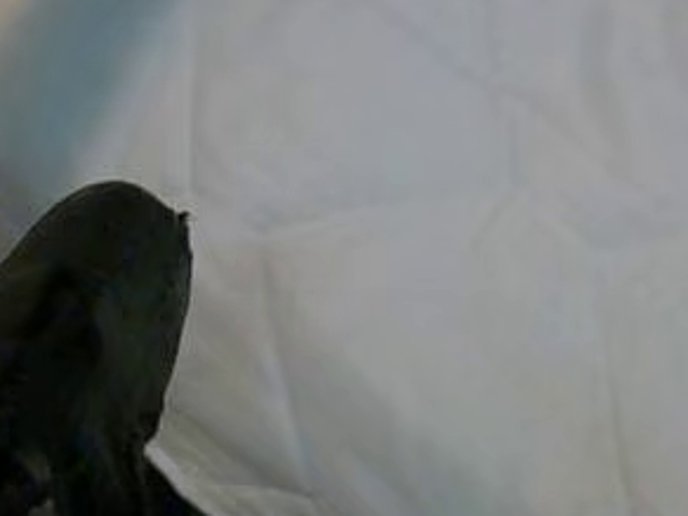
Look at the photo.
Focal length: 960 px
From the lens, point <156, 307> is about 10 cm away.
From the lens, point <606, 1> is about 31 cm away.
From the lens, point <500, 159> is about 30 cm away.
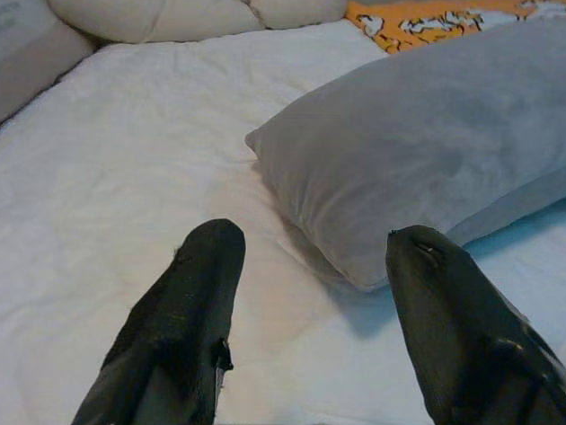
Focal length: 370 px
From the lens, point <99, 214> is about 41 cm away.
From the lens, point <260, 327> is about 28 cm away.
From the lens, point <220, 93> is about 66 cm away.
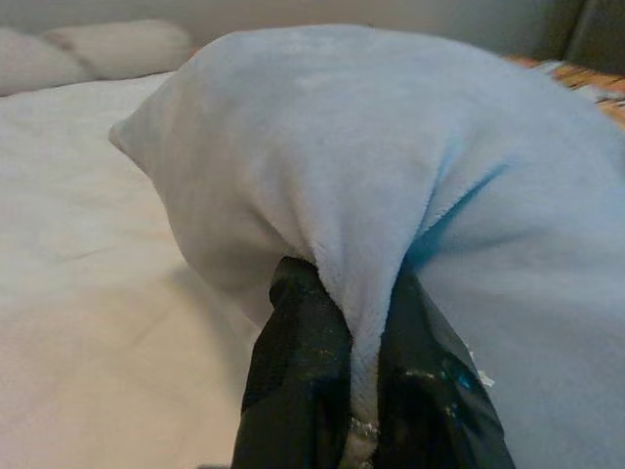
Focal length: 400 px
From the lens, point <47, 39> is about 88 cm away.
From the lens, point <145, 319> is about 35 cm away.
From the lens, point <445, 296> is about 9 cm away.
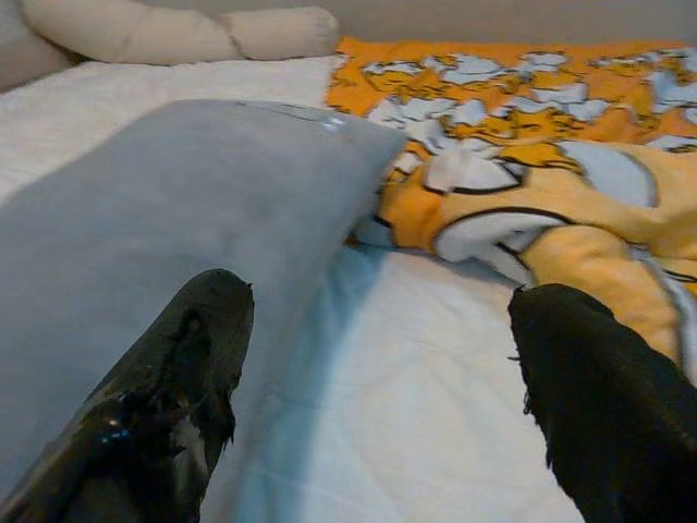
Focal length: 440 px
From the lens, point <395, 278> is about 40 cm away.
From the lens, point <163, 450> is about 6 cm away.
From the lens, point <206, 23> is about 112 cm away.
